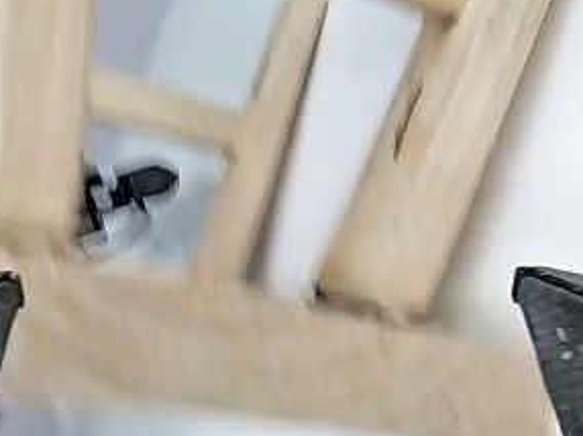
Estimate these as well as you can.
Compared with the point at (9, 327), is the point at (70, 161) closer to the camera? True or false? False.
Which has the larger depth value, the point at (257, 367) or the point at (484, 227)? The point at (484, 227).
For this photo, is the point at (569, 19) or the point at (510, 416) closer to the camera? The point at (510, 416).
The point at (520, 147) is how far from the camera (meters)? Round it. Approx. 0.19 m.
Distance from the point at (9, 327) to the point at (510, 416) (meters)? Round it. Approx. 0.11 m.
